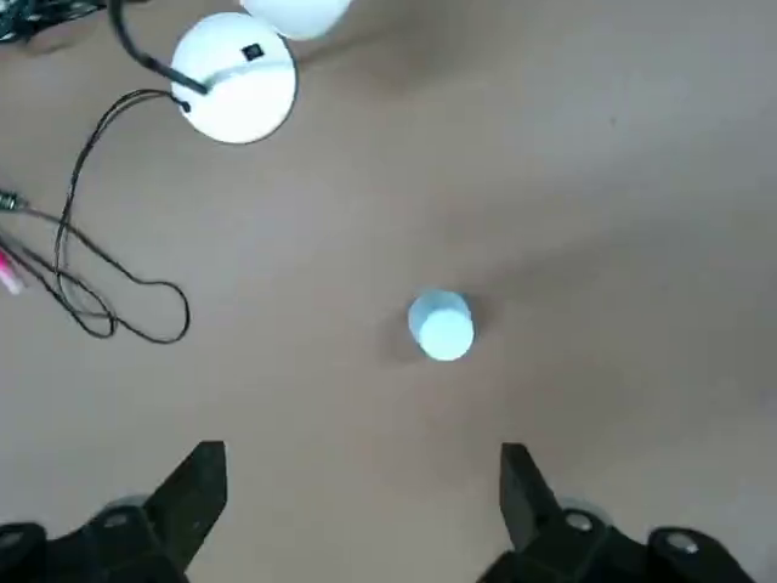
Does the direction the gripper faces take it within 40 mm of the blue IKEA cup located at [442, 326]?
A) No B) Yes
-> A)
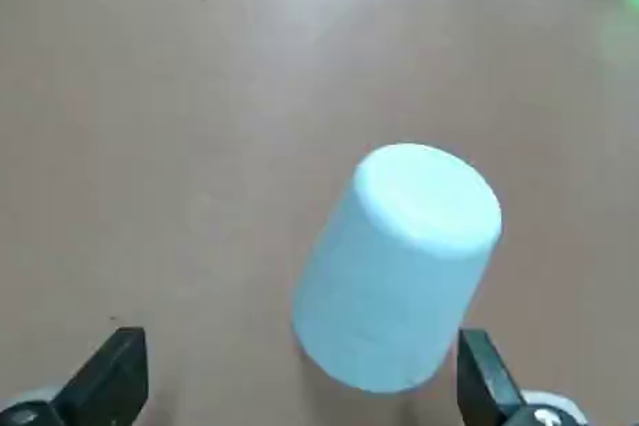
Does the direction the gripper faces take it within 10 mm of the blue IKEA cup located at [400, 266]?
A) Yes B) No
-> B)
